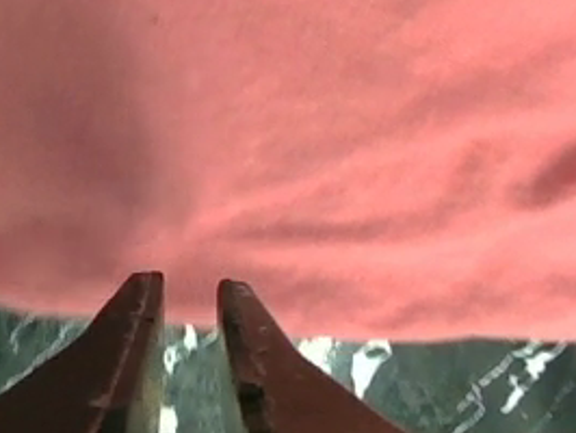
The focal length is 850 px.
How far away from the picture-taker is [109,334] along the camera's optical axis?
0.355 ft

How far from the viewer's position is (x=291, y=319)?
197 millimetres

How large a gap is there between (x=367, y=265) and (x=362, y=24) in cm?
6.0

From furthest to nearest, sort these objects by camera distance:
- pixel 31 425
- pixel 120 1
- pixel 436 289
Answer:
pixel 436 289
pixel 120 1
pixel 31 425

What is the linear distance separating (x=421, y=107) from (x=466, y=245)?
4.3cm

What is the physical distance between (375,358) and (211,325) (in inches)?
2.19

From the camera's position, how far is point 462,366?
0.812ft

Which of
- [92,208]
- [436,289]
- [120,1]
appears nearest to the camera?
[120,1]

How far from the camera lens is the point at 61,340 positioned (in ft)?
0.565

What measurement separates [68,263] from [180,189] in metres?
0.026

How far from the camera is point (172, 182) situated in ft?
0.516

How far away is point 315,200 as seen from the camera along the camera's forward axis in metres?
0.175

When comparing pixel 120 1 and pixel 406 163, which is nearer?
pixel 120 1

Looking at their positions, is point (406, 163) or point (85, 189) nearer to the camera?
point (85, 189)

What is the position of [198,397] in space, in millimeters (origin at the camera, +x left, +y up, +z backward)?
(22, -44, -205)

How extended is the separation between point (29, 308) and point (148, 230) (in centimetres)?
2.8

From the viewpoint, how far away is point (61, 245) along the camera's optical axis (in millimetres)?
155

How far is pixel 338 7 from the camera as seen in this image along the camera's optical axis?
0.485ft

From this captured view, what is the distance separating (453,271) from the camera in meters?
0.202

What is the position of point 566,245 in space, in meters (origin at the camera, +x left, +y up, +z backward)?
(-0.066, -0.007, -0.209)

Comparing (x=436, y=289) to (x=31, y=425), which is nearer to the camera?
(x=31, y=425)

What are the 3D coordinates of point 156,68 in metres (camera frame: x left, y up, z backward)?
(0.022, 0.025, -0.140)

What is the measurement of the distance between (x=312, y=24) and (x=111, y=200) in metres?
0.048
